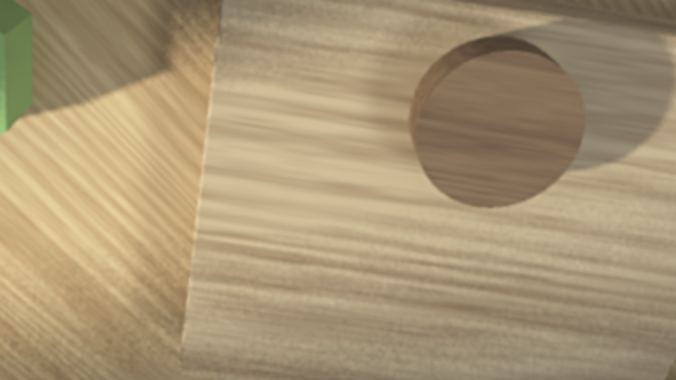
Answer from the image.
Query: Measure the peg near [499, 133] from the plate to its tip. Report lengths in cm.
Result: 1.1
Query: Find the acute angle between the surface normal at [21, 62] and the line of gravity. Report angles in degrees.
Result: 90
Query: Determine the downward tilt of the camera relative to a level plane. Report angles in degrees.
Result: 64
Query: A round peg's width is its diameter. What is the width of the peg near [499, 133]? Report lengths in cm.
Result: 3.5
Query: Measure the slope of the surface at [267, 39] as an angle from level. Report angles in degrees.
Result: 0
